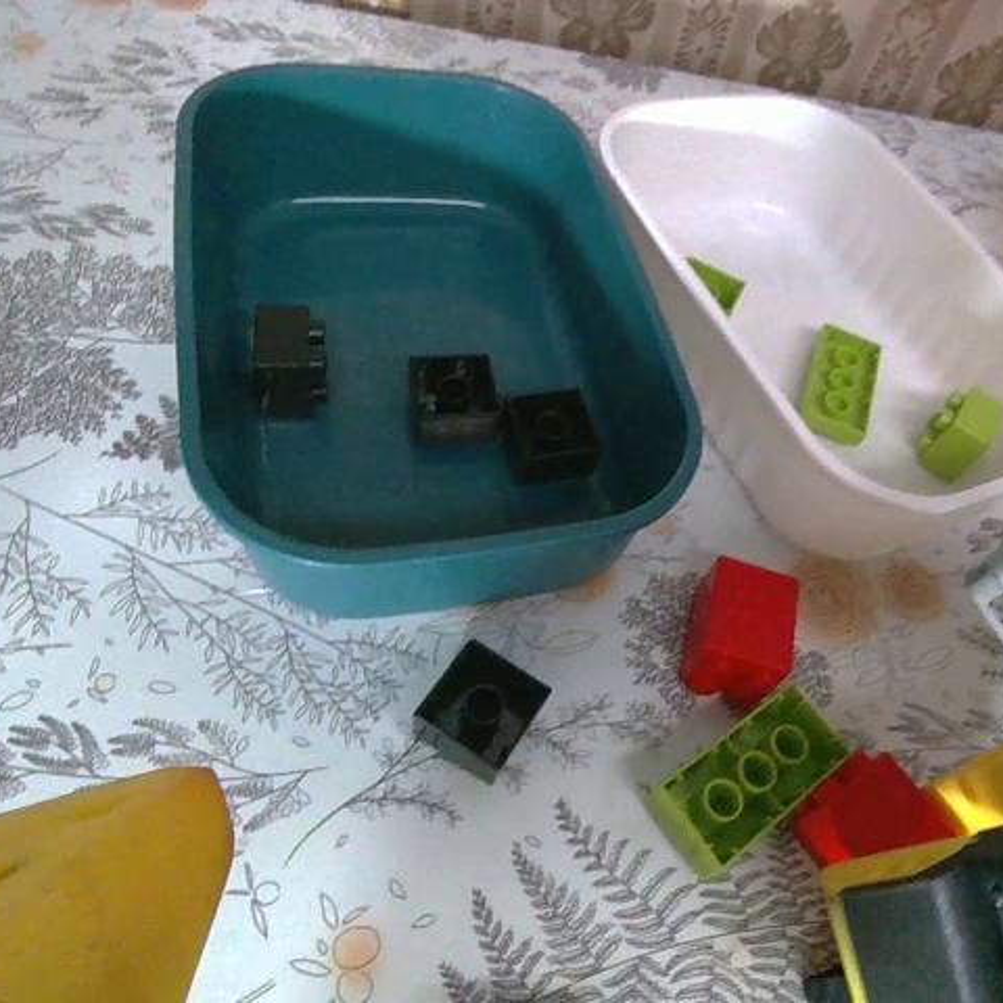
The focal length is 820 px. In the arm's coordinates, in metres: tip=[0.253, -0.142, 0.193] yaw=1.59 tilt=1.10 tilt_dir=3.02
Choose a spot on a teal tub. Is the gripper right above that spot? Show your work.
Teal tub: at (423, 554)
Going straight down, the gripper lands at: (471, 974)
Error right in the picture ≈ -0.029 m
Error up in the picture ≈ 0.096 m
Picture right, in the arm's axes = (cos(yaw), sin(yaw)) = (cos(1.59), sin(1.59)) = (-0.019, 1.000)
Picture up, in the arm's axes = (-sin(yaw), cos(yaw)) = (-1.000, -0.019)
Move = error right × picture right + error up × picture up = -0.029 × (-0.019, 1.000) + 0.096 × (-1.000, -0.019) = (-0.095, -0.031) m
Target = tip + move = (0.253, -0.142) + (-0.095, -0.031) = (0.158, -0.173) m
Distance to move = √((-0.095)² + (-0.031)²) = 0.100 m
Lined up (within 0.02 m)? 0.100 ≥ 0.02, so no
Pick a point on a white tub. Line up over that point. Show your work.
White tub: at (778, 168)
Going straight down, the gripper lands at: (471, 974)
Error right in the picture ≈ 0.127 m
Error up in the picture ≈ 0.385 m
Picture right, in the arm's axes = (cos(yaw), sin(yaw)) = (cos(1.59), sin(1.59)) = (-0.019, 1.000)
Picture up, in the arm's axes = (-sin(yaw), cos(yaw)) = (-1.000, -0.019)
Move = error right × picture right + error up × picture up = 0.127 × (-0.019, 1.000) + 0.385 × (-1.000, -0.019) = (-0.387, 0.120) m
Target = tip + move = (0.253, -0.142) + (-0.387, 0.120) = (-0.134, -0.022) m
Distance to move = √((-0.387)² + 0.120²) = 0.405 m
Already lined up (within 0.02 m)? 0.405 ≥ 0.02, so no
